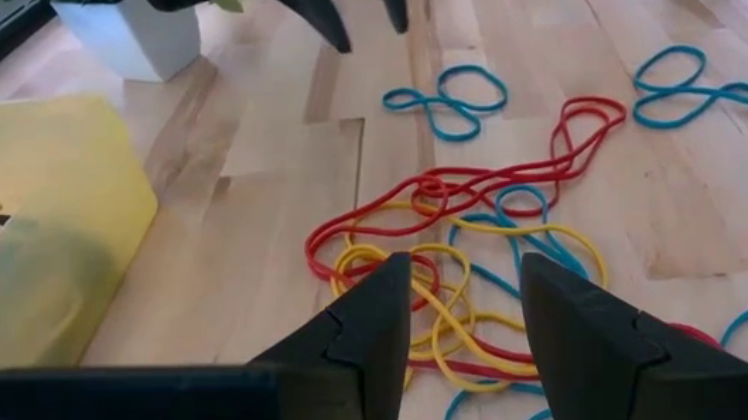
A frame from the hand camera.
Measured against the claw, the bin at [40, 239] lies left.
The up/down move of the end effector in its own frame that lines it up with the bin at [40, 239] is 0.023 meters down.
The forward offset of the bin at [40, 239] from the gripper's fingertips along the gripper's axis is 0.064 meters.
